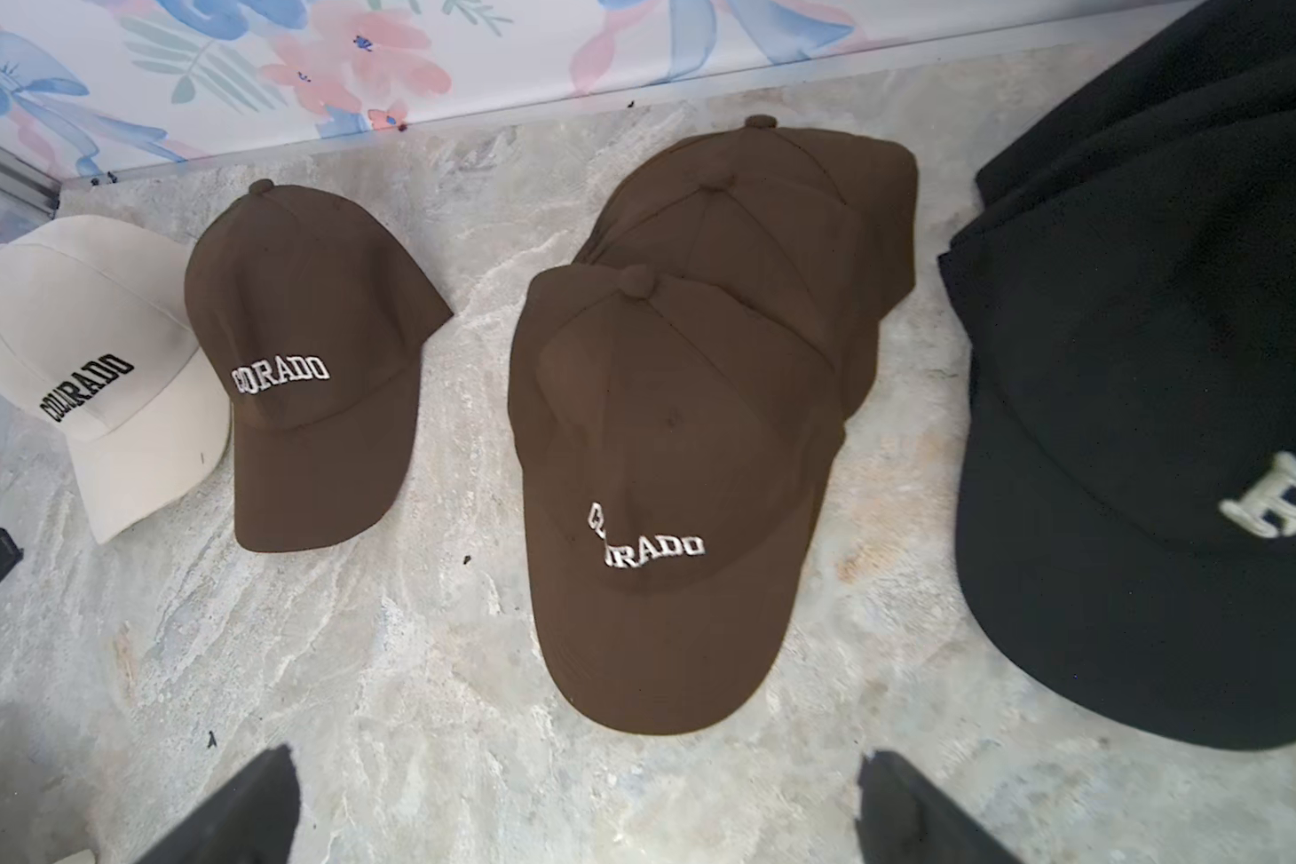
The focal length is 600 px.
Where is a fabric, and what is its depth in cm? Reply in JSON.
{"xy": [1213, 287], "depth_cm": 23.2}
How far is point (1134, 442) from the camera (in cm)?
25.8
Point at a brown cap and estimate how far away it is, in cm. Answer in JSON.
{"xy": [314, 305], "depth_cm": 38.2}
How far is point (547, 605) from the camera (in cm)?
36.2
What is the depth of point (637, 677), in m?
0.326
